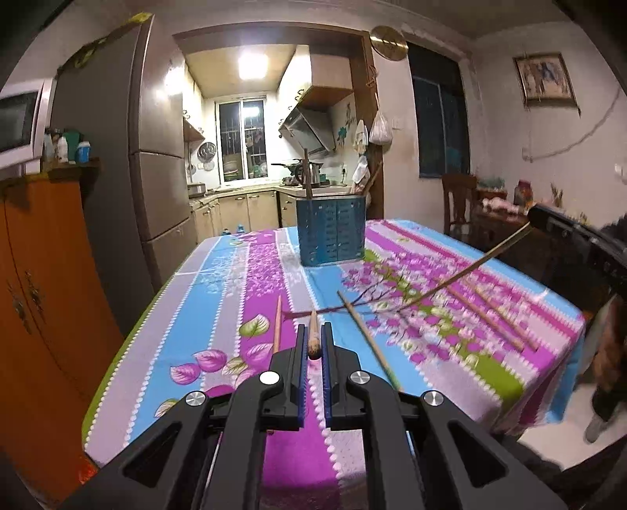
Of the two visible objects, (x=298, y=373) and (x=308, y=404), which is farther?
(x=308, y=404)

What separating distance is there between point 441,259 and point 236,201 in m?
3.022

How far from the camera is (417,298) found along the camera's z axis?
0.367 meters

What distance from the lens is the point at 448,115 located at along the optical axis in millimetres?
1718

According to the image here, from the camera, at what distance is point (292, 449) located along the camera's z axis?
0.519ft

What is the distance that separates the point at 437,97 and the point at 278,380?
2520mm

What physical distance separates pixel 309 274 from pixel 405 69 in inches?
79.30

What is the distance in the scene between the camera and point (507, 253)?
991 millimetres

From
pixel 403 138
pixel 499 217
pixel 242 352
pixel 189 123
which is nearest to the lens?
pixel 242 352

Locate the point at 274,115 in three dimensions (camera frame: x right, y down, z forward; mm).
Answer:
(-601, -2360, 3202)

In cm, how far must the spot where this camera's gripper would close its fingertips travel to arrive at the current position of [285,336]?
18.7

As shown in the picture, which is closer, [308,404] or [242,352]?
[308,404]

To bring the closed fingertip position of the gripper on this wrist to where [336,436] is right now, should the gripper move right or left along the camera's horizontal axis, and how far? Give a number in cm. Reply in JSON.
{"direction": "right", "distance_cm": 2.0}

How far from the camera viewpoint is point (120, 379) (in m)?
0.209

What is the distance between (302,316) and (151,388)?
9.15 inches

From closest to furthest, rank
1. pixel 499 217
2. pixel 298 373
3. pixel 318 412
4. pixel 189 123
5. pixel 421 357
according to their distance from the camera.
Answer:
pixel 298 373, pixel 318 412, pixel 421 357, pixel 499 217, pixel 189 123

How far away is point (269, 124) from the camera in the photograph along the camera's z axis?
3.269m

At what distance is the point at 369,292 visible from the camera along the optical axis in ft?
1.306

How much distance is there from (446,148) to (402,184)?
0.755 m

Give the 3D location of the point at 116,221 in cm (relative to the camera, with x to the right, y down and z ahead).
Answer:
(-78.1, -18.0, 71.2)

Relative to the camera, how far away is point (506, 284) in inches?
14.74

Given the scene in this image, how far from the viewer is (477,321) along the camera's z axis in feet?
0.954

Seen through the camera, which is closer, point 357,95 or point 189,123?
point 357,95

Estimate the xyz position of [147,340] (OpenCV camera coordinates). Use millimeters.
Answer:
(-248, 110, 289)

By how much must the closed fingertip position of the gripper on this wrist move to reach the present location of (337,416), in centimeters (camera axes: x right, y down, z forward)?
(0.8, 1.2, -6.6)

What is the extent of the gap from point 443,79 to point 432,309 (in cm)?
251.9

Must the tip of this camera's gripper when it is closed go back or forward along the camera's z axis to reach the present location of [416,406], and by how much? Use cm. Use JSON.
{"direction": "back", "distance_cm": 6.7}
